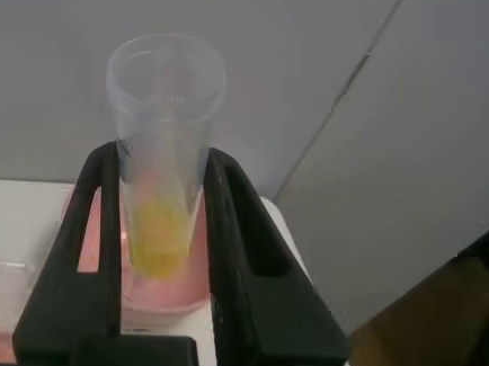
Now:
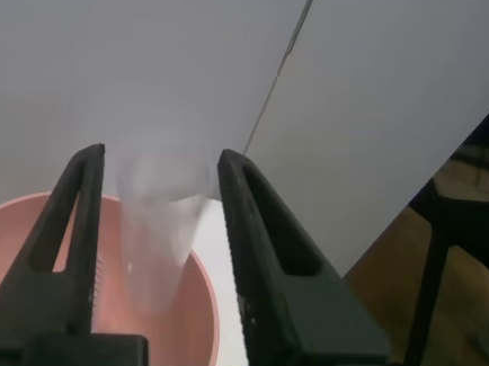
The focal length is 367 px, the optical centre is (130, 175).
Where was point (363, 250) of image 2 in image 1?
[403, 284]
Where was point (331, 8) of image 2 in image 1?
[374, 66]
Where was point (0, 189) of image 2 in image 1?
hidden
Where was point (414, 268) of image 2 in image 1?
[469, 324]
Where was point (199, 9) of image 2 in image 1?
[265, 57]
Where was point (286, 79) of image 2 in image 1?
[331, 114]
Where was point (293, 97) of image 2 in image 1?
[336, 129]
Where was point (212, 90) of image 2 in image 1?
[268, 113]
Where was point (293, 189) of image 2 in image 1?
[331, 206]
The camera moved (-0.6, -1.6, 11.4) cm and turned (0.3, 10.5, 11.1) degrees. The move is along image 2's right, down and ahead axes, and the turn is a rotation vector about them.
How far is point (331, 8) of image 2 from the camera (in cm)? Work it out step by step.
Match in image 1: (374, 66)
Lens distortion: small
Without the rotation = (374, 66) rotated by (-0.3, -10.5, -11.1) degrees = (265, 43)
Parallax in x = 265 − 331 = -66 px
Pixels from centre = 265 − 130 = 135 px
Depth = (focal length × move right − pixels from centre × move ahead) / parallax = (367 × (-0.6) − 135 × 11.4) / (-66) = (-220.2 − 1539) / (-66) = -1759.2 / (-66) = 26.7 cm
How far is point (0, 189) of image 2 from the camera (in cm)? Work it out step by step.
Match in image 1: hidden, so can't triangulate
Depth ≈ 26.9 cm
